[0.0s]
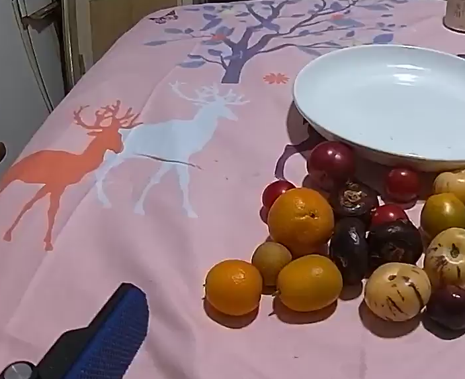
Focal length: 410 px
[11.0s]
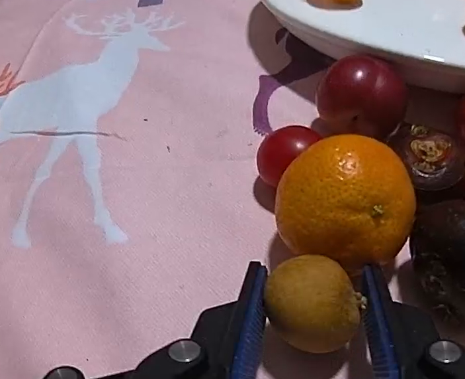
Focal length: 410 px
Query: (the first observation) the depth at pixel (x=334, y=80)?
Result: about 18.0 inches
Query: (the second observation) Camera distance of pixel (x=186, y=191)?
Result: about 6.9 inches
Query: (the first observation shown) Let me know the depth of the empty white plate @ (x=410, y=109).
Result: about 16.0 inches
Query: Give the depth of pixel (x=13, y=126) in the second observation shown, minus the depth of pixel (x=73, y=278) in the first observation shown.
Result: -2.5 inches
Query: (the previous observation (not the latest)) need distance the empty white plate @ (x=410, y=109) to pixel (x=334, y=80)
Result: about 3.9 inches
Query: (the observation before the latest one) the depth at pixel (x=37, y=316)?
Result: about 10.4 inches
